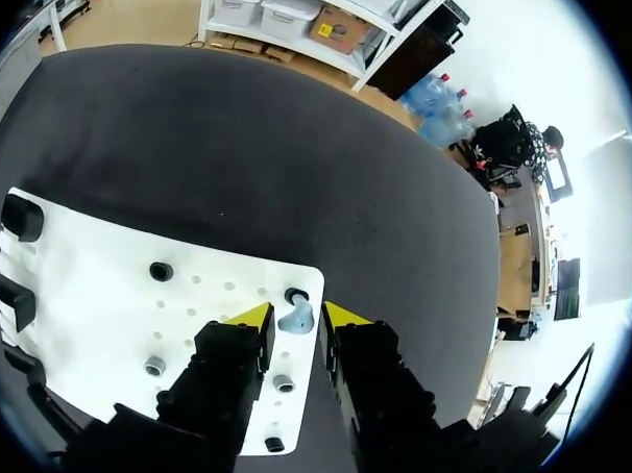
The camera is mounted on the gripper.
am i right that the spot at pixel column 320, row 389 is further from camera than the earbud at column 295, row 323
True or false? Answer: True
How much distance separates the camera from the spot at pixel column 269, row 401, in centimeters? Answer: Approximately 11.2 cm
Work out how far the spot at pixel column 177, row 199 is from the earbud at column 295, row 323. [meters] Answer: Approximately 0.102 m
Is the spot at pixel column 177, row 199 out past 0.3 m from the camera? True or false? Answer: False
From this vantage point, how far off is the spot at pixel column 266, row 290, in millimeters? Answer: Approximately 125 mm
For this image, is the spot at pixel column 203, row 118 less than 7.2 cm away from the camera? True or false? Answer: False
